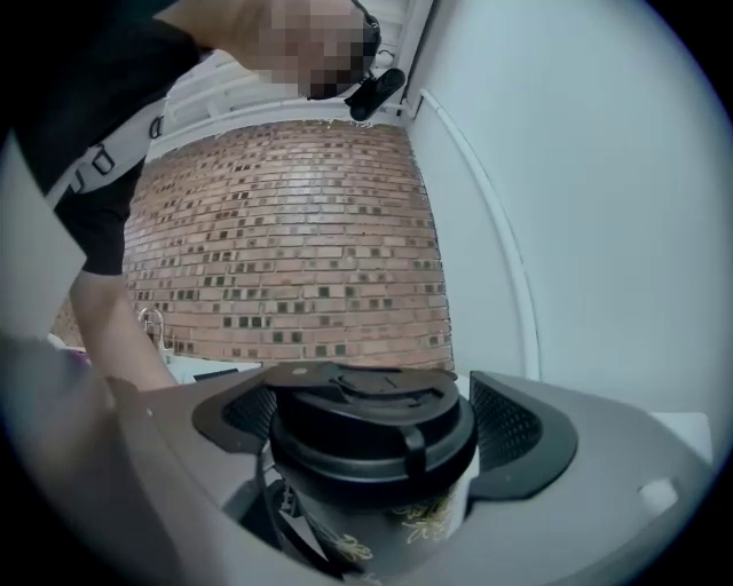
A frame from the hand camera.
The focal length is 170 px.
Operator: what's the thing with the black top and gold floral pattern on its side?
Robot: a cup with a lid
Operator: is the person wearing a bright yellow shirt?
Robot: no, the person's shirt is black.
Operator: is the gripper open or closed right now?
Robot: it's open, with its jaws spread apart around something.
Operator: How far is the surface at (469, 348) from me, looking through this camera?
Robot: approx. 633 mm
Operator: Would you say the brick wall near (286, 252) sits under 300 mm away from the camera?
Robot: no
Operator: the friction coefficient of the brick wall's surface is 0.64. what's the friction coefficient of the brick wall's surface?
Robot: the brick wall's surface has a friction coefficient of 0.64.
